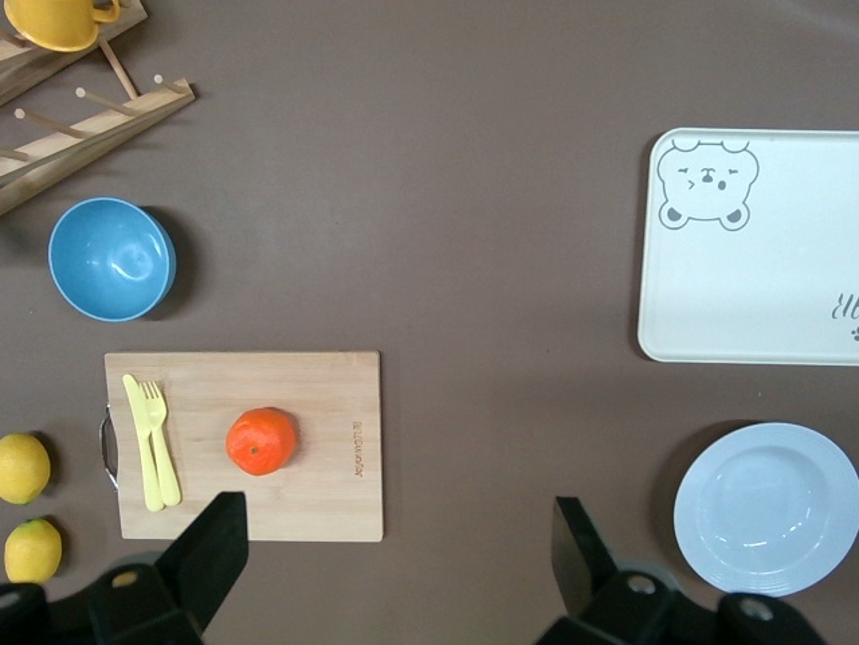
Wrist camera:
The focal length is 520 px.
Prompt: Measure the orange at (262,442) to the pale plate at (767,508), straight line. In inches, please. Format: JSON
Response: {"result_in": 24.1}

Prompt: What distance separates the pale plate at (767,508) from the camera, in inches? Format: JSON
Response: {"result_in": 25.1}

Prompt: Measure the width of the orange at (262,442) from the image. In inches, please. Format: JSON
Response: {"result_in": 3.1}

